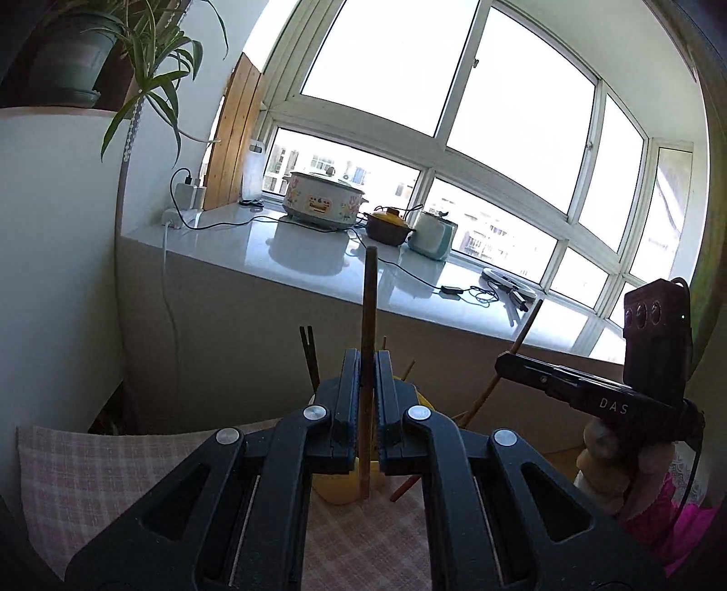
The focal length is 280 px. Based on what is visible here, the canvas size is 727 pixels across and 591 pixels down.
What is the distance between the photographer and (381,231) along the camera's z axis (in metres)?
0.952

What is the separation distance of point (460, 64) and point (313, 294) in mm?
1203

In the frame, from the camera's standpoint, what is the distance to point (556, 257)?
4.287ft

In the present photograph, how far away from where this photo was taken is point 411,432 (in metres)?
0.077

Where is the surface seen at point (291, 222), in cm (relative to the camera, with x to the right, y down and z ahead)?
(-21.6, -19.7, 79.8)

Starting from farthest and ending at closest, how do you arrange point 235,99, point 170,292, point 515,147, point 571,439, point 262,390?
point 515,147, point 571,439, point 235,99, point 262,390, point 170,292

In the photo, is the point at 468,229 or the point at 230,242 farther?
the point at 468,229

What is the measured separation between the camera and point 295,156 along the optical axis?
40.52 inches

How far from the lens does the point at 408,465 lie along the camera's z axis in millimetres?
68

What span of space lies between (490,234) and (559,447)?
1.011m

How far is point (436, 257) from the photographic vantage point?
95.8 centimetres

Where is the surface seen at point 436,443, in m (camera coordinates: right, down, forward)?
(0.020, 0.043, 0.068)

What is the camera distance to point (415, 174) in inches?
43.47

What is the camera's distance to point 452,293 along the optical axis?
2.136 ft

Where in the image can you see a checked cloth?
[91, 477]

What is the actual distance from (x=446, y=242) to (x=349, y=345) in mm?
633

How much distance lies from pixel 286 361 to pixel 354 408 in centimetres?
39.2

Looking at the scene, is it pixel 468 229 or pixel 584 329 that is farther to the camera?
pixel 468 229

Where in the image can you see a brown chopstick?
(369,309)
